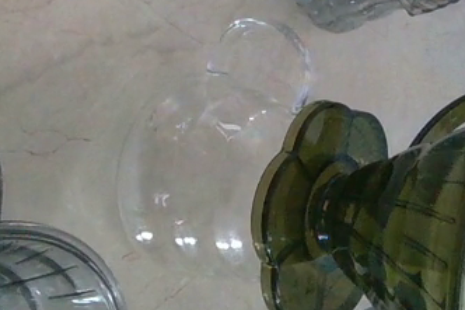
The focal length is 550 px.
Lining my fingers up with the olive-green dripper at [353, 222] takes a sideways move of five centimetres to the right.
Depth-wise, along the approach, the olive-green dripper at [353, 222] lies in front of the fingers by eight centimetres.
